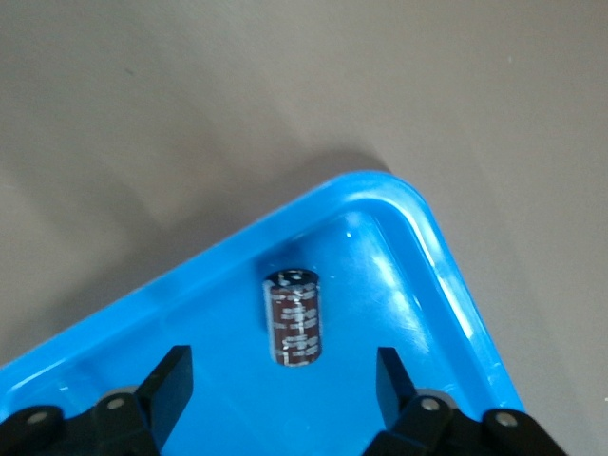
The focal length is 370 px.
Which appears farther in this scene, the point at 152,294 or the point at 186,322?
the point at 186,322

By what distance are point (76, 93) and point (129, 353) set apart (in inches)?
5.85

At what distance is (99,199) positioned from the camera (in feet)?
0.654

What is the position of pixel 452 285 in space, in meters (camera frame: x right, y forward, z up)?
(0.075, 0.189, -0.028)

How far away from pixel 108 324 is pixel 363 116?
0.168 m

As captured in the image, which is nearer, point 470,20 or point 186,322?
point 470,20

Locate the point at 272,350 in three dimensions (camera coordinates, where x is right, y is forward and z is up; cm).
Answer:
(-1.9, 20.0, -6.4)

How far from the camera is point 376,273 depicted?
0.710 feet

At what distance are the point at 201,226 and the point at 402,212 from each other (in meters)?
0.109

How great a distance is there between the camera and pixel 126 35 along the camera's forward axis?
180 mm

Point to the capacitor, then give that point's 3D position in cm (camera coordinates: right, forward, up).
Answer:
(294, 317), at (-0.7, 18.8, -4.4)

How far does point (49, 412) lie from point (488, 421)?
0.121m

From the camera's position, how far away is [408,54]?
0.189 metres

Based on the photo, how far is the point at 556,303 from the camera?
0.232 meters

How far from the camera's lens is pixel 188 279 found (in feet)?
0.585

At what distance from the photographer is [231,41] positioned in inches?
7.20

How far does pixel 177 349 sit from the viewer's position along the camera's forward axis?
14.7 centimetres

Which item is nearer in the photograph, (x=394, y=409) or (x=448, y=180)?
(x=394, y=409)
